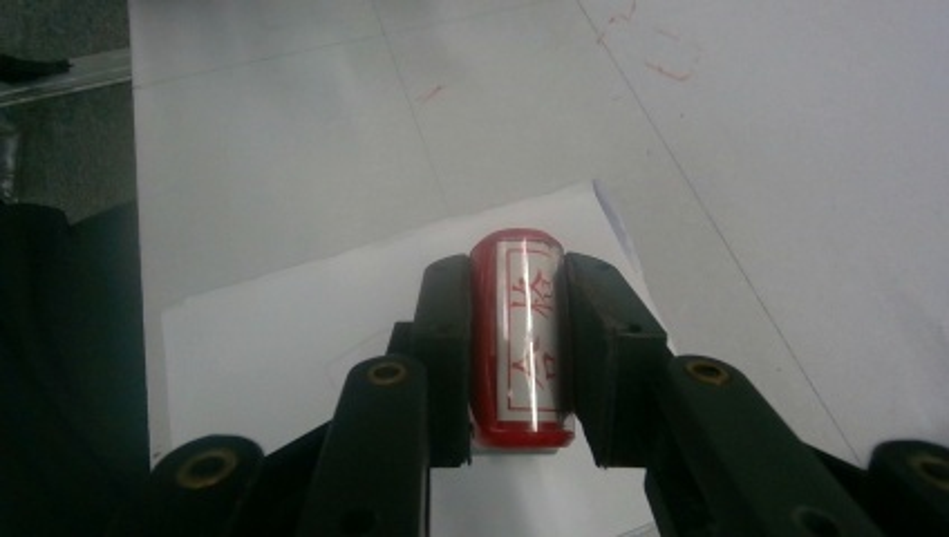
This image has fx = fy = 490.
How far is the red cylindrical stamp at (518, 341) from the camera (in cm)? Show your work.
Physical size ~ 4.4 cm
Edges: (513, 229), (524, 448)
Size in the image = sqrt((524 - 513)**2 + (448 - 229)**2) = 219 px
Depth = focal length * physical size / size in the image = 490 * 4.4 / 219 = 9.8 cm
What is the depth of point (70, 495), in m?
0.20
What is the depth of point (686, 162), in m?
0.19
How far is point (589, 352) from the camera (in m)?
0.08
